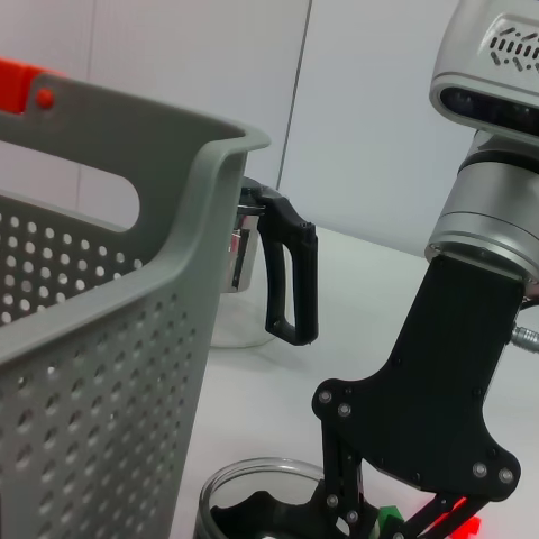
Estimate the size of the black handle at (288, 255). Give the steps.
Real size: about 10.8 cm
Opposite edges: (284, 197), (296, 345)
Size in pixels = sqrt((296 - 284)^2 + (345 - 197)^2) = 148 px
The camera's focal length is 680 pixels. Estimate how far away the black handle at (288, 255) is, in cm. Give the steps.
Distance from the camera = focal length * real size / size in pixels = 680 * 10.8 / 148 = 49.6 cm
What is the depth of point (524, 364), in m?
0.613
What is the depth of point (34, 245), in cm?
34.1
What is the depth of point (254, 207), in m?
0.488
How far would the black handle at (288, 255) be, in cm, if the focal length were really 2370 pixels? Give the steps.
Distance from the camera = focal length * real size / size in pixels = 2370 * 10.8 / 148 = 172.9 cm
